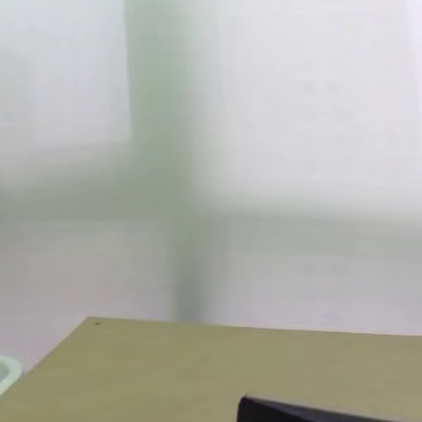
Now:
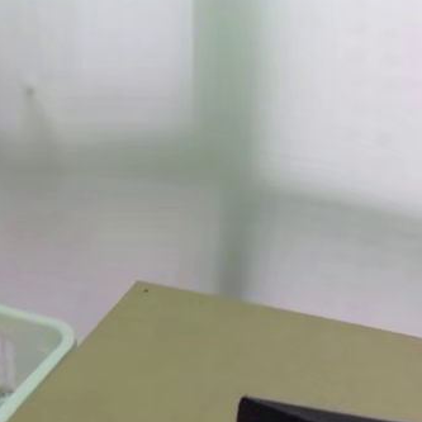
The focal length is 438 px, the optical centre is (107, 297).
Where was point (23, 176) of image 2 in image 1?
out of view
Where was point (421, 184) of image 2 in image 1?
[369, 185]
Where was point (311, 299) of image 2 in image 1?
[272, 321]
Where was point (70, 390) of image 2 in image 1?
[17, 416]
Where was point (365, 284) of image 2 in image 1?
[326, 297]
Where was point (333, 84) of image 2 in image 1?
[270, 97]
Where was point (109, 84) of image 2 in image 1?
[51, 121]
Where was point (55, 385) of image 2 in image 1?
[1, 413]
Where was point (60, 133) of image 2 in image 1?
[4, 175]
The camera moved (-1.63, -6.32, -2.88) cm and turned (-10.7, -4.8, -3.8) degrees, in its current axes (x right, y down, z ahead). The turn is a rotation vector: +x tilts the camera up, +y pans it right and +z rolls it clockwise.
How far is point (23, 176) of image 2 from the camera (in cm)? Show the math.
Same point in image 1: out of view, so can't triangulate
Depth by eye ~ 70.4 cm
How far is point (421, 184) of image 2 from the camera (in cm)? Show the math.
Same point in image 1: (369, 185)
Lens distortion: too large to triangulate
Depth by eye ~ 47.5 cm
